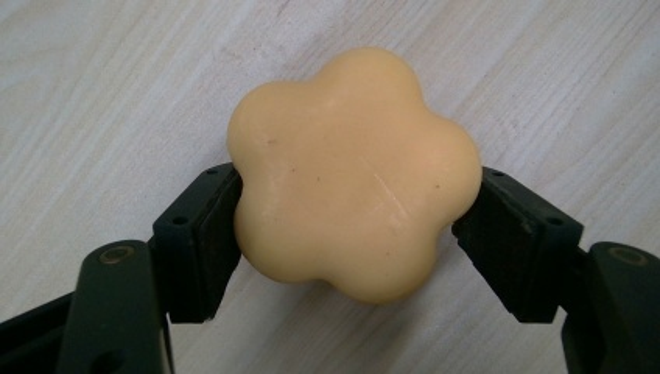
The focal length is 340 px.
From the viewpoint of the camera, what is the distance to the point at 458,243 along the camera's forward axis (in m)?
0.11

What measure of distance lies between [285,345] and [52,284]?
0.286 feet

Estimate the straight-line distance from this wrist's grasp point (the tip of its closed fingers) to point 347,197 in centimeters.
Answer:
3.7

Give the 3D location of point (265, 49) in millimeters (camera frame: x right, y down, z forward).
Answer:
(-23, -50, 123)

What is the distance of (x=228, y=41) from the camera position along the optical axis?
0.404 ft

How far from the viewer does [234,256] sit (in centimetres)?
8.6

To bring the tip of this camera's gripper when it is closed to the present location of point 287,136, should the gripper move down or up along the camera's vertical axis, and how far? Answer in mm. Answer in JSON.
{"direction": "up", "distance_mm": 18}

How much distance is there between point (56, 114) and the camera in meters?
0.12

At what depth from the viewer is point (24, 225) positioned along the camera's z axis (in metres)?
0.12

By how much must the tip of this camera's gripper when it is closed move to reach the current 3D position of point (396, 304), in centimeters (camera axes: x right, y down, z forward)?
(1.3, 3.5, 0.6)

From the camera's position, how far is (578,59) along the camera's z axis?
0.395ft

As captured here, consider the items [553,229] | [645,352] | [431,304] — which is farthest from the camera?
[431,304]

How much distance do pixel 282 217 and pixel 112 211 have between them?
0.08m

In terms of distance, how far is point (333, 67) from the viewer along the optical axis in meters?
0.08

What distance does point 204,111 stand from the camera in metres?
0.12

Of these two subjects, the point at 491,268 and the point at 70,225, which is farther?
the point at 70,225

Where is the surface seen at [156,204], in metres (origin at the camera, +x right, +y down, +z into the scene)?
(-0.062, 0.007, 0.121)

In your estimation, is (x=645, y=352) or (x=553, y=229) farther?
(x=553, y=229)

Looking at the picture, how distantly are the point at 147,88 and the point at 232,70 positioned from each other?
0.03 meters

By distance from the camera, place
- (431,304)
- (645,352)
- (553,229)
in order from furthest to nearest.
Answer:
(431,304) > (553,229) > (645,352)

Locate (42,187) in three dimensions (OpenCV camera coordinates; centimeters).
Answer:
(-10.5, 0.1, 12.2)

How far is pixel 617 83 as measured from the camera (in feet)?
0.39

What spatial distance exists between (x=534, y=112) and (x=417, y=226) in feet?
0.26

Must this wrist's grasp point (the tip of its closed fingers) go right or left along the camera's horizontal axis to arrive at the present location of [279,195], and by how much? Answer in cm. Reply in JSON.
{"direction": "left", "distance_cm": 2.2}

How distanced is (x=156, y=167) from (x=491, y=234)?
0.11 metres

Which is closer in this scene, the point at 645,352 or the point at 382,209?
the point at 645,352

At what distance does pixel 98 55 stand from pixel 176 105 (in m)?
0.04
